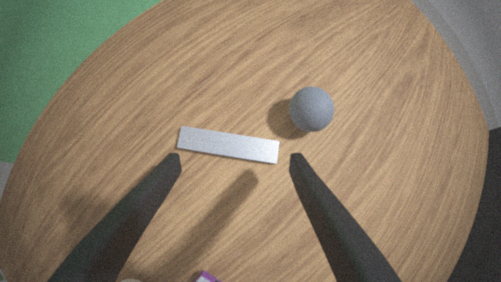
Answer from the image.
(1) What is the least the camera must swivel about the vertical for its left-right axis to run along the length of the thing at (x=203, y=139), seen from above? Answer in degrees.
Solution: approx. 8 degrees
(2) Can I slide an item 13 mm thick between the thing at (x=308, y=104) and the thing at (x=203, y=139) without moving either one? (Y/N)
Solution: Y
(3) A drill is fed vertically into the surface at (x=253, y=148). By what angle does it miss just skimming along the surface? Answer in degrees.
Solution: approx. 90 degrees
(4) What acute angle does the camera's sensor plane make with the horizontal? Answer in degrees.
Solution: approx. 12 degrees
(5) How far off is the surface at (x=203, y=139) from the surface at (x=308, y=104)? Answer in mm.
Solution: approx. 90 mm
